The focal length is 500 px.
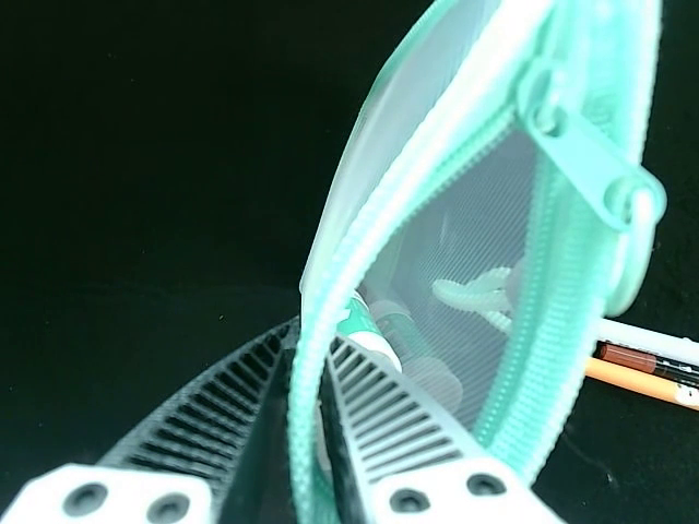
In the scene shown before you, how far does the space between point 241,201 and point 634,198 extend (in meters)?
0.20

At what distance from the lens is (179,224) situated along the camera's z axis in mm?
269

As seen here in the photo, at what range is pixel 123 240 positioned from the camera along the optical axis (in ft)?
0.89

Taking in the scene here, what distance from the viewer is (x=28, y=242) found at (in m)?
0.27

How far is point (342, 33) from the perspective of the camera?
0.27 meters

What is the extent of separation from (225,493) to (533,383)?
0.08 meters

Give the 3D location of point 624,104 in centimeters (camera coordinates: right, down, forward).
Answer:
(6.1, -3.3, 10.7)

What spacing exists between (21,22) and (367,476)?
1.020ft

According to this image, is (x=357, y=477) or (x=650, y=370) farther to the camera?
(x=650, y=370)

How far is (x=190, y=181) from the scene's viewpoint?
0.882 ft

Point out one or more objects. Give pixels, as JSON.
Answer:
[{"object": "green band", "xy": [355, 319]}]

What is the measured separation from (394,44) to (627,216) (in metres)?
0.20

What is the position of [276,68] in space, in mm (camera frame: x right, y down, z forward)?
(-33, -101, 267)

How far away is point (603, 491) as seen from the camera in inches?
9.95

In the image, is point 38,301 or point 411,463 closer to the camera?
point 411,463

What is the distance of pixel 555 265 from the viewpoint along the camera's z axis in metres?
0.12

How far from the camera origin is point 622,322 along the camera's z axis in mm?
255
